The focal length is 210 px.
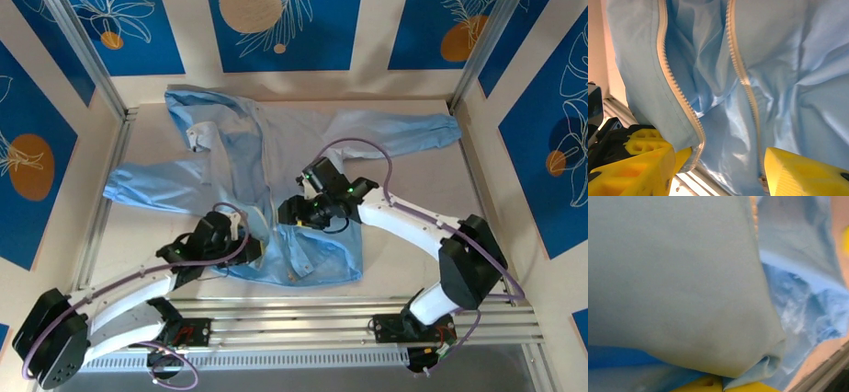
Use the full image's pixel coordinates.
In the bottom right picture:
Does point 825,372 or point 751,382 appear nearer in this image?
point 751,382

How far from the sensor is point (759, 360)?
76 millimetres

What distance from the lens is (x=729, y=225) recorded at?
7.0cm

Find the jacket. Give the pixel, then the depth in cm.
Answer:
(655,266), 6.3 cm

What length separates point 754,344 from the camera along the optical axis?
0.241ft

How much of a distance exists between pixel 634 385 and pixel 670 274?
39 millimetres

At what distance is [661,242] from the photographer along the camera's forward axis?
0.205 feet

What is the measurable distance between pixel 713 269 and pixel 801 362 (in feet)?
0.803

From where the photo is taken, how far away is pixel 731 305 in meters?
0.070

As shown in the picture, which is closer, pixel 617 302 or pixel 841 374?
pixel 617 302

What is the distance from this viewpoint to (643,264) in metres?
0.061

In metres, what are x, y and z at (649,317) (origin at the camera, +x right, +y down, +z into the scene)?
(-0.020, 0.007, 0.062)

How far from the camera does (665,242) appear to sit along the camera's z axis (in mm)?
63

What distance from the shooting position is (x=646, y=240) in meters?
0.061

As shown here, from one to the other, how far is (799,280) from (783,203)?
9.6 centimetres

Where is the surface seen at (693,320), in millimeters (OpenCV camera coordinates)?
(-8, 8, 66)

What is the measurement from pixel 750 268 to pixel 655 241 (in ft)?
0.104
